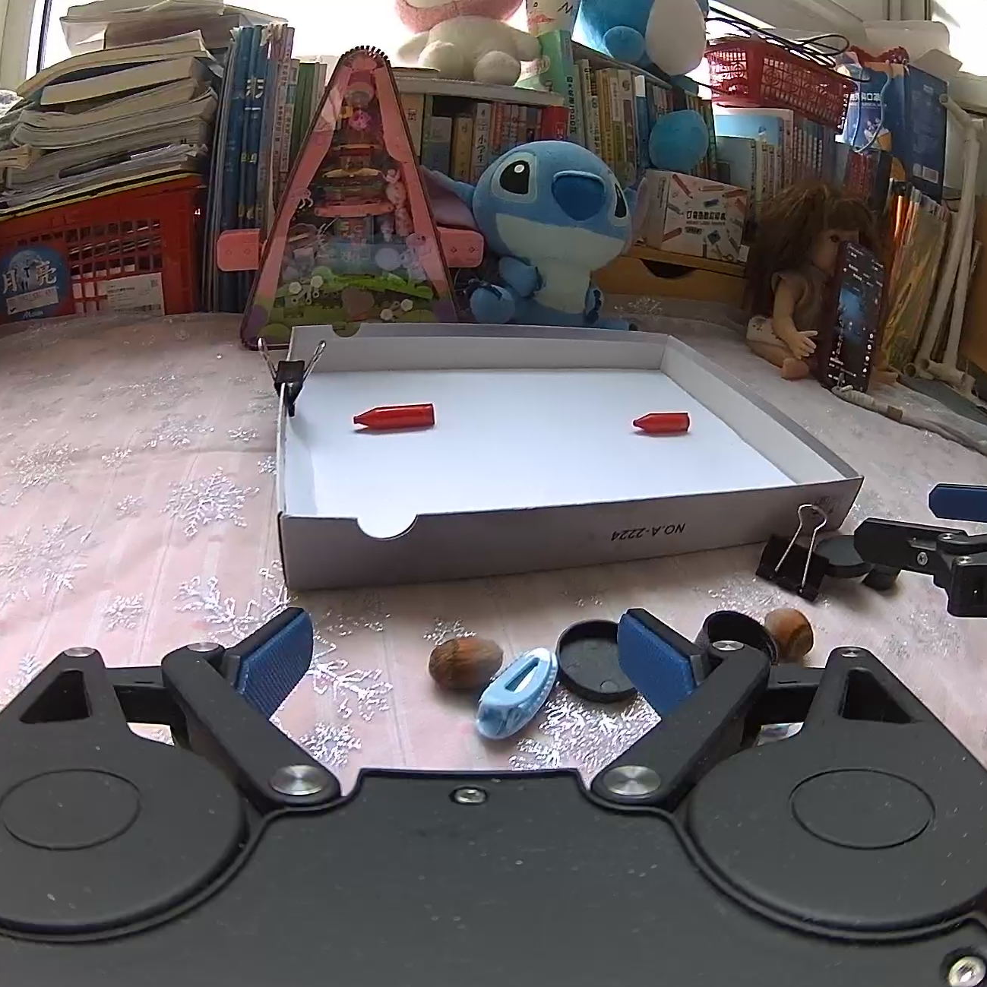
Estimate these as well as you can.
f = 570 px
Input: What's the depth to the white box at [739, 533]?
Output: It's roughly 250 mm from the lens.
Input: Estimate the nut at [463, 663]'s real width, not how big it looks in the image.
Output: About 23 mm.
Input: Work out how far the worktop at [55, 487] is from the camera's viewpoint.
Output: Close to 233 mm.
